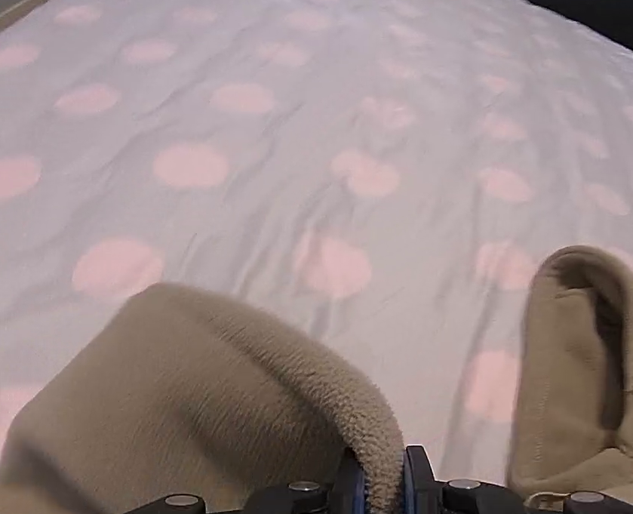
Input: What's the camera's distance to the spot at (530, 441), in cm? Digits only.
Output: 36.6
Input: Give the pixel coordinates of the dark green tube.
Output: Dark green tube not found.
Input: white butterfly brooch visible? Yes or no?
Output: No.
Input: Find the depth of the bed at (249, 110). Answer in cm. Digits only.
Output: 62.0
